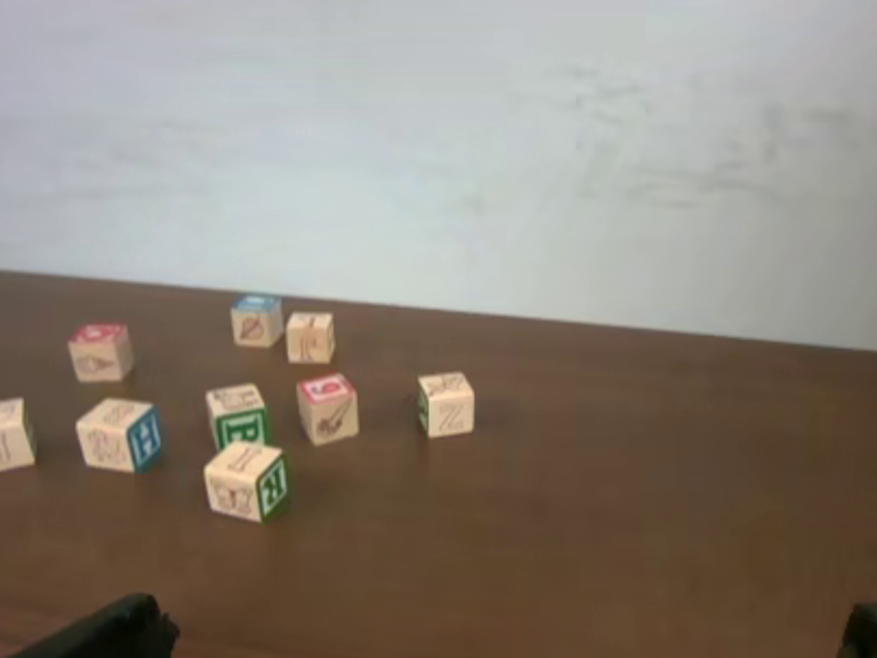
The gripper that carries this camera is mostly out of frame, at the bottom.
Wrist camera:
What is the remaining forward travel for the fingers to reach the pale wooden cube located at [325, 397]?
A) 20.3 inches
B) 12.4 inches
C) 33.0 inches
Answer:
B
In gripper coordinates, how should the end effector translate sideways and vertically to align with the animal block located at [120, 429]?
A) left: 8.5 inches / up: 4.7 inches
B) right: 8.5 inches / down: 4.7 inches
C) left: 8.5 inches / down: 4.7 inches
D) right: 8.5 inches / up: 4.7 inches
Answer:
C
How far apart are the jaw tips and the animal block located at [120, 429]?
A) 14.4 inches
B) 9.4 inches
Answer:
A
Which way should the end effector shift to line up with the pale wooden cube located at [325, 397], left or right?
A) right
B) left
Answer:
B
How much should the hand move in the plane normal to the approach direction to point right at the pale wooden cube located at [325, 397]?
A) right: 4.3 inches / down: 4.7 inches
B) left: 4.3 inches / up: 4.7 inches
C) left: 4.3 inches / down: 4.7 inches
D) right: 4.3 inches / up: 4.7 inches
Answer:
C
